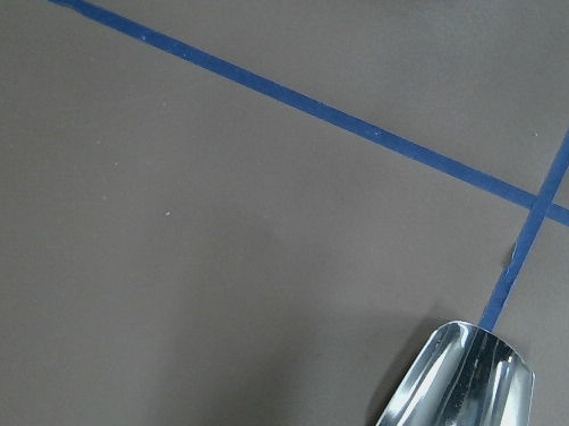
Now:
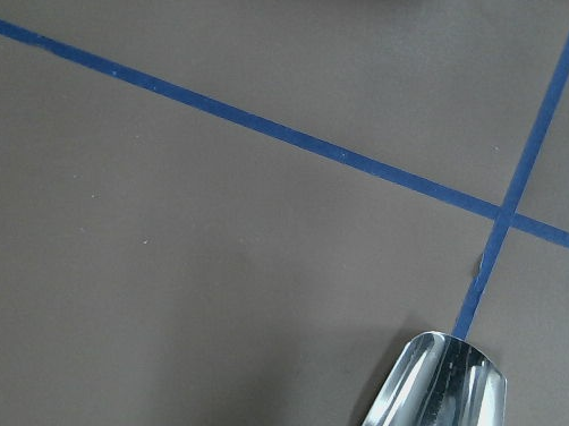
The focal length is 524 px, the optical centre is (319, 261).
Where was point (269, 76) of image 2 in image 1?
[303, 48]
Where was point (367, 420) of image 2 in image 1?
[388, 409]
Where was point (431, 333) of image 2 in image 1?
[457, 323]
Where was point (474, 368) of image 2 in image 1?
[501, 362]
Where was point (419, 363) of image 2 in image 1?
[444, 353]
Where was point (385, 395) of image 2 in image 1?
[408, 385]
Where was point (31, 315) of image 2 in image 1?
[47, 283]
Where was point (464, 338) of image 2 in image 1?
[491, 329]
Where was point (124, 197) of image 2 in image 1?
[147, 167]
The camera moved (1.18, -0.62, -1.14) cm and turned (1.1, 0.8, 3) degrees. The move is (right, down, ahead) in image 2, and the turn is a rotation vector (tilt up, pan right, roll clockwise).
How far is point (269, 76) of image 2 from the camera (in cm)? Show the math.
Same point in image 1: (303, 48)
Lens distortion: small
Corrected for the turn = (303, 48) rotated by (-1.1, -0.8, -3) degrees = (285, 61)
Disparity in x = 285 − 269 = 16 px
Pixels from centre = 285 − 319 = -34 px
Depth = (focal length × move right − pixels from centre × move ahead) / disparity = (524 × 1.18 − (-34) × (-1.14)) / 16 = (618.32 − 38.76) / 16 = 579.56 / 16 = 36.2 cm
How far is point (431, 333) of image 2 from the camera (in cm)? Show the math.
Same point in image 1: (457, 323)
Lens distortion: small
Corrected for the turn = (457, 323) rotated by (-1.1, -0.8, -3) degrees = (453, 326)
Disparity in x = 453 − 431 = 22 px
Pixels from centre = 453 − 319 = 134 px
Depth = (focal length × move right − pixels from centre × move ahead) / disparity = (524 × 1.18 − 134 × (-1.14)) / 22 = (618.32 − (-152.76)) / 22 = 771.08 / 22 = 35.0 cm
